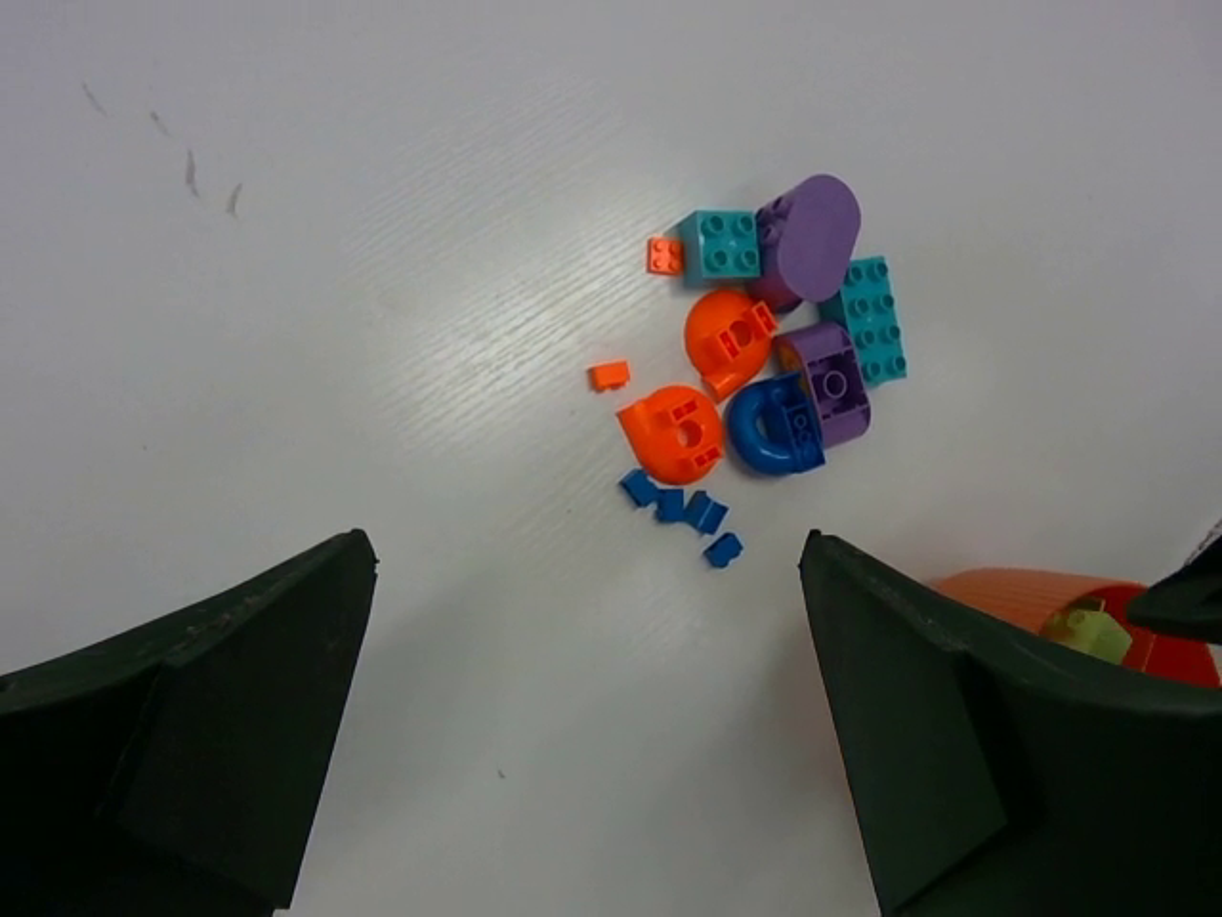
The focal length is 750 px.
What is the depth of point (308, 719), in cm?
11.9
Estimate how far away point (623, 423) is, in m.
0.346
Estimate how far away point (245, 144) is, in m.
0.293
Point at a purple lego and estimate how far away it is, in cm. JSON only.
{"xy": [808, 228], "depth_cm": 35.0}
